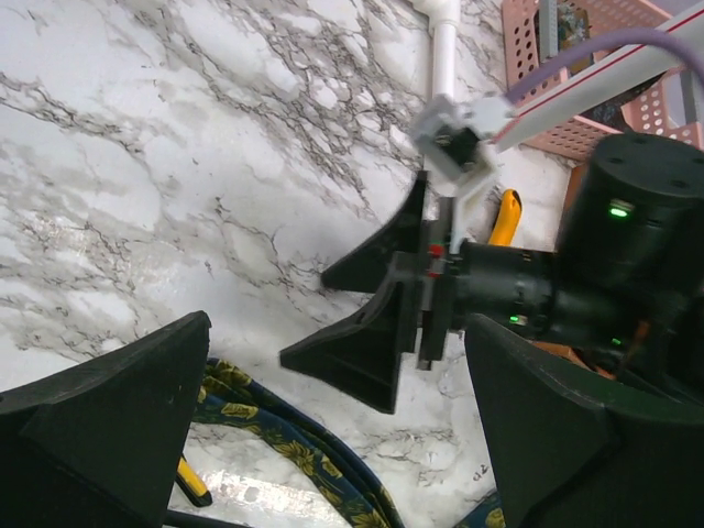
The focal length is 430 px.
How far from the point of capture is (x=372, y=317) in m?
0.23

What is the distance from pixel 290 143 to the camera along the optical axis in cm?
37.8

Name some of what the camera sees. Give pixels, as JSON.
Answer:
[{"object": "tie", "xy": [289, 444]}]

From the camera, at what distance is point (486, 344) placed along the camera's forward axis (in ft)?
0.41

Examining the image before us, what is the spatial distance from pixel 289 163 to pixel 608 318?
0.883ft

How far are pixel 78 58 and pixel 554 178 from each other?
0.52 metres

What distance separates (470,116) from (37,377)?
0.989ft

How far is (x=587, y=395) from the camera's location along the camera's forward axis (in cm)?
7.8

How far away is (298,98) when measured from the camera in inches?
15.25

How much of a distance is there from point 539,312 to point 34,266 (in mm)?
314

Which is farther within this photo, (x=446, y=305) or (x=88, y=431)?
(x=446, y=305)

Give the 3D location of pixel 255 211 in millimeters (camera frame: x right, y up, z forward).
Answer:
(-82, 47, 354)

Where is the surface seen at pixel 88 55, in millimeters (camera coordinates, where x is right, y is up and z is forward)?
(-194, 155, 310)

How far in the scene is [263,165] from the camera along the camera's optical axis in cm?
36.3

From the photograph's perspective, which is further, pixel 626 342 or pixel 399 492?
pixel 399 492

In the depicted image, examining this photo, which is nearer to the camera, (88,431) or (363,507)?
(88,431)

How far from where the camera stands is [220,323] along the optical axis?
32.9 cm

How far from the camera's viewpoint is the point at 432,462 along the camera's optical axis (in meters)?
0.40
